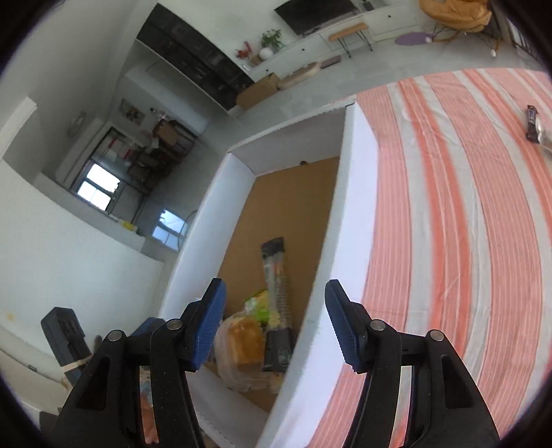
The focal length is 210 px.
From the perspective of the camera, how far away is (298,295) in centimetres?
28.8

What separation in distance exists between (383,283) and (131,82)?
4755mm

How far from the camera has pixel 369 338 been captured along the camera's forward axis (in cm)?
6.8

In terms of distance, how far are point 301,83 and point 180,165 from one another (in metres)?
2.63

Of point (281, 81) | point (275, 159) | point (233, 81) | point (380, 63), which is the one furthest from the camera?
point (233, 81)

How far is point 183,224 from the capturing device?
7.343 feet

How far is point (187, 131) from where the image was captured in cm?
376.3

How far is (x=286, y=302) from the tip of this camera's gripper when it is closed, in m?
0.17

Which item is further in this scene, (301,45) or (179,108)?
(179,108)

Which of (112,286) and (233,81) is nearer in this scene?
(112,286)

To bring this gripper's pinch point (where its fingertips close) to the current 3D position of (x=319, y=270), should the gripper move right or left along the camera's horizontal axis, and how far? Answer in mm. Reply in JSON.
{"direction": "right", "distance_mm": 40}

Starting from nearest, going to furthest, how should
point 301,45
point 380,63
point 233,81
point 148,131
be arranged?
point 380,63, point 301,45, point 233,81, point 148,131

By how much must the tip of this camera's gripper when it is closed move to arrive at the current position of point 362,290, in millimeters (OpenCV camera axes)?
(108, 40, 106)

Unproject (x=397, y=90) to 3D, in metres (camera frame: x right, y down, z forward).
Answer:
(0.276, -0.305, 0.339)

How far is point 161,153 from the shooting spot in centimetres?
351.1

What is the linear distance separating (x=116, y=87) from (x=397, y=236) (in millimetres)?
5125

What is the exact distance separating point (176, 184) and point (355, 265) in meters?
3.53

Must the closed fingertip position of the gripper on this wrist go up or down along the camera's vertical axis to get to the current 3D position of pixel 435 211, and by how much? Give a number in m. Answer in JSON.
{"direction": "up", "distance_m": 0.058}

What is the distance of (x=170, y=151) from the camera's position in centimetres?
352.8

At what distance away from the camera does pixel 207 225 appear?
1.366 ft

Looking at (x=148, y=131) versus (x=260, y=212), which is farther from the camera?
(x=148, y=131)

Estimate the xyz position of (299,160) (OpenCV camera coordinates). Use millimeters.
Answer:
(52, -133, 406)

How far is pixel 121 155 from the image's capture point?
3.86 m

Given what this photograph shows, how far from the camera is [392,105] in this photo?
0.34m

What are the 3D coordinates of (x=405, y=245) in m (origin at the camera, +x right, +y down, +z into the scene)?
(0.163, 0.022, 0.226)

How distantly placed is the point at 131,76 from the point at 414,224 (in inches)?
186.35

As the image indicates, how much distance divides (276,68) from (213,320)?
301.4cm
